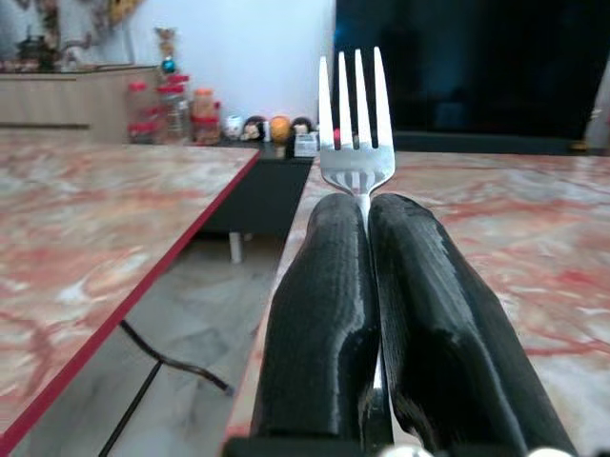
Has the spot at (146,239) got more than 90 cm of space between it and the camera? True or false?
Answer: False
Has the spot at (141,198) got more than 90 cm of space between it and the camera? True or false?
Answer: False
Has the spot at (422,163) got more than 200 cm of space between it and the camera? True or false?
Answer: False
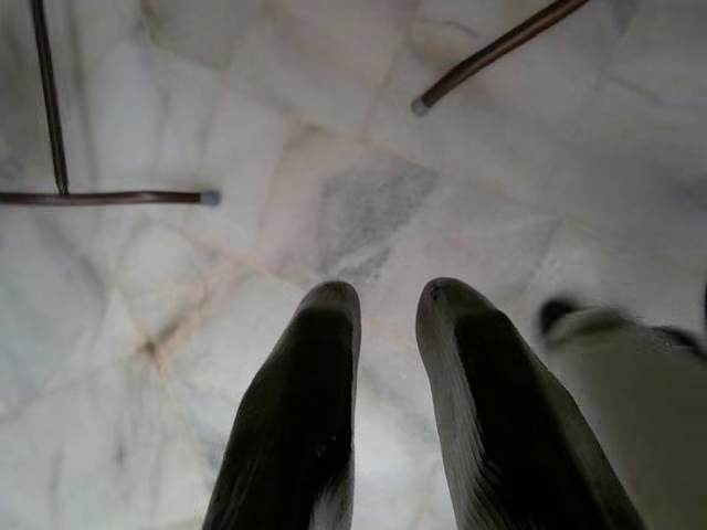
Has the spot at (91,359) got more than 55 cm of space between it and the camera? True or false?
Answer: True
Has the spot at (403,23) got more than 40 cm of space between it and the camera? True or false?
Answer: True
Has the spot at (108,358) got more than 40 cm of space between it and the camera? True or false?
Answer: True
